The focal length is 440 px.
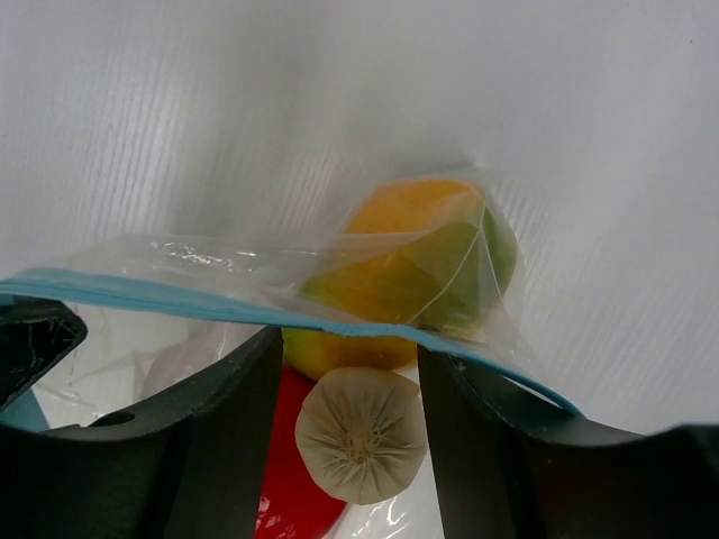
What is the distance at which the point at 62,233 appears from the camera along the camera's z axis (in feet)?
0.72

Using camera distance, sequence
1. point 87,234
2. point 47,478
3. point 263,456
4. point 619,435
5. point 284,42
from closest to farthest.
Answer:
point 47,478
point 619,435
point 263,456
point 284,42
point 87,234

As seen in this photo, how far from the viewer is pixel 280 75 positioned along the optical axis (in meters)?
0.20

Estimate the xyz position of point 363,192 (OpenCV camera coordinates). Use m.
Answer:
(0.002, -0.038, 0.208)

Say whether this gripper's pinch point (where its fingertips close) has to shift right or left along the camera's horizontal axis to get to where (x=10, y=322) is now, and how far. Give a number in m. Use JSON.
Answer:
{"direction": "left", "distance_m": 0.085}

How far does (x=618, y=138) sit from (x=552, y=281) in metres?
0.07

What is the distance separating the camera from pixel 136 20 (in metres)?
0.20

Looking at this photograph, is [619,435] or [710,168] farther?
[710,168]

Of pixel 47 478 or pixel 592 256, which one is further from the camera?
pixel 592 256

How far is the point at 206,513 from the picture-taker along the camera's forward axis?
0.07 m

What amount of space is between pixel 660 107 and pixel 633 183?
1.35 inches

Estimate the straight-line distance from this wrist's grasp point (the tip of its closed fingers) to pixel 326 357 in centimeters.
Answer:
1.5

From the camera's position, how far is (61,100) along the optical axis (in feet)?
0.67

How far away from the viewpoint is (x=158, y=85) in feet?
0.66

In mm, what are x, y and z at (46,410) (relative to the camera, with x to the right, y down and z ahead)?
(-174, 76, 242)

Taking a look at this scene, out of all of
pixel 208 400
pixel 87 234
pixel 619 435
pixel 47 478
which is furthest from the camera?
pixel 87 234

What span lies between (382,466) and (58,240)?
194 millimetres

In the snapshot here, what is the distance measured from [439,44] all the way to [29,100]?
19.2 centimetres

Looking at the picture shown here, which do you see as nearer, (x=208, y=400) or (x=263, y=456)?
(x=208, y=400)

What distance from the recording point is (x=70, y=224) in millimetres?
217

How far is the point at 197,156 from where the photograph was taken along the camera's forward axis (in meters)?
0.21

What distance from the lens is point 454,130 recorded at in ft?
0.66

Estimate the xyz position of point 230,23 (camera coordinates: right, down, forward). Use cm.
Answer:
(-5.7, -11.1, 19.4)

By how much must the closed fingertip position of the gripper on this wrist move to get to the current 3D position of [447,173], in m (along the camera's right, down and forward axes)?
(0.045, -0.066, 0.055)

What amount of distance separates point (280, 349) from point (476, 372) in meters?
0.07

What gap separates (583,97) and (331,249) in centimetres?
13.1

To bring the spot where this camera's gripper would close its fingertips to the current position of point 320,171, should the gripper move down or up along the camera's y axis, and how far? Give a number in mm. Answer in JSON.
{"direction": "up", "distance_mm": 68}
